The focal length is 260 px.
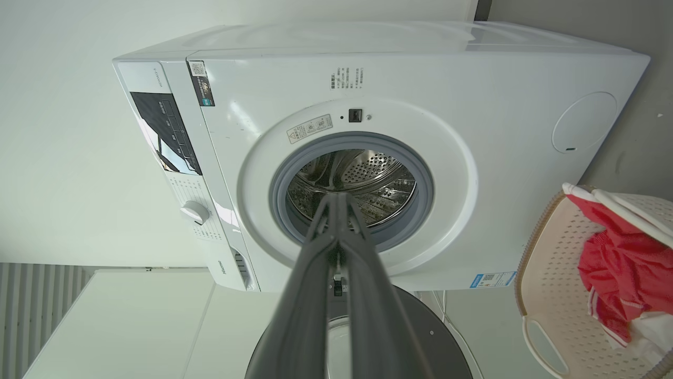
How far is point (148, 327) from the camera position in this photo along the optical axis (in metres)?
1.281

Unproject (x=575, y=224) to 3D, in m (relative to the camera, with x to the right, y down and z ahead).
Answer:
(0.433, 0.067, 0.451)

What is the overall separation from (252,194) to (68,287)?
1.904m

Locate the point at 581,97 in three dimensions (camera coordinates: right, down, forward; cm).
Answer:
(39.9, -14.3, 40.3)

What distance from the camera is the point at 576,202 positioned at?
38.0 cm

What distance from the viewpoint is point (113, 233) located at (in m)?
1.407

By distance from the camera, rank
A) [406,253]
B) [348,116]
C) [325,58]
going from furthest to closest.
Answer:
[406,253] > [348,116] > [325,58]

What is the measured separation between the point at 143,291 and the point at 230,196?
139.9 centimetres

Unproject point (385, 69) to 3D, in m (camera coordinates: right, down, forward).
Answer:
(0.074, -0.167, 0.373)

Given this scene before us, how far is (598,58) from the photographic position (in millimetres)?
368

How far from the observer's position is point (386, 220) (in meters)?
0.694

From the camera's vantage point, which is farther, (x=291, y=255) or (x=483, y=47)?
(x=291, y=255)

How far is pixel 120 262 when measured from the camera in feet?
5.118

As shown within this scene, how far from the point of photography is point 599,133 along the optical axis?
1.453 feet

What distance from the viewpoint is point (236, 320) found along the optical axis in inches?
51.60

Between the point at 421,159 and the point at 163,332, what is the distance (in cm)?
147.8

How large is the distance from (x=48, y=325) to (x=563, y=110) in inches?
97.63

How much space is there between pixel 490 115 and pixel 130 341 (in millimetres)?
1705

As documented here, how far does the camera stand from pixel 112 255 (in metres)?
1.517

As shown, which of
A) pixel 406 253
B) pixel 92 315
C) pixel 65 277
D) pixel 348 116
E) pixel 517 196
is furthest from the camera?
pixel 65 277

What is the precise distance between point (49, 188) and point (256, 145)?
145.8 cm

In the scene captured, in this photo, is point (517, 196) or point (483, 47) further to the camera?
point (517, 196)

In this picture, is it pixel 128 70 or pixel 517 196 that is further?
pixel 517 196
